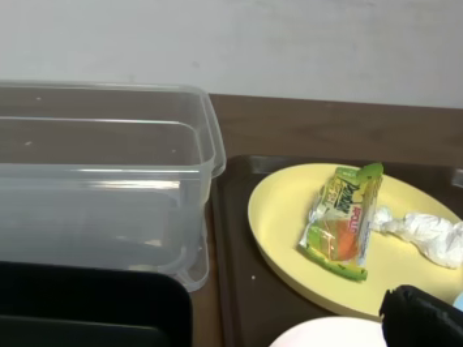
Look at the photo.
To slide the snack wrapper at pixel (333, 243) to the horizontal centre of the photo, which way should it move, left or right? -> Left.
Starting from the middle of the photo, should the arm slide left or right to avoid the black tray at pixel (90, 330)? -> Right.
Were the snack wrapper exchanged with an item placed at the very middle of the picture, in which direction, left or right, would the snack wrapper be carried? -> Left.
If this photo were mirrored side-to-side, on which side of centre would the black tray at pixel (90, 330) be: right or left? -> Right.
